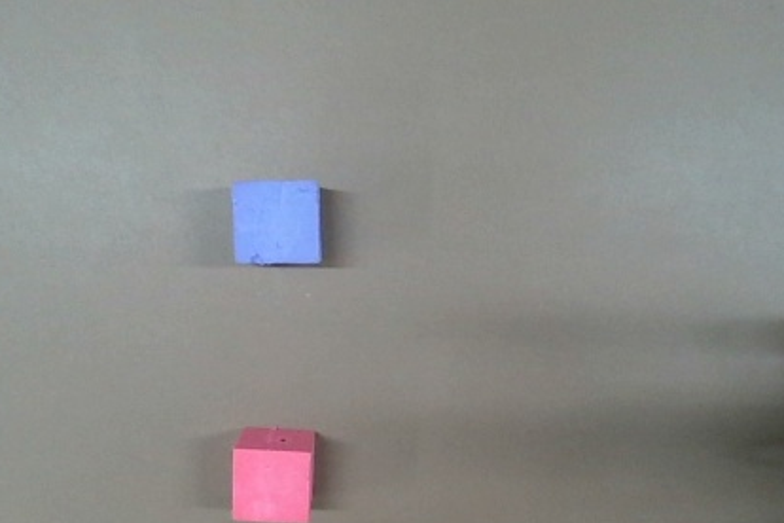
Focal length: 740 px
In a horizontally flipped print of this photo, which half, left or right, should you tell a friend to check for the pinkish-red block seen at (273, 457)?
right
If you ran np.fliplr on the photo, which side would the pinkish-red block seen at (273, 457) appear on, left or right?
right
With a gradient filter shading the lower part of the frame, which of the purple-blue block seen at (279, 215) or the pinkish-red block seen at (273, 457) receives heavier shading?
the pinkish-red block
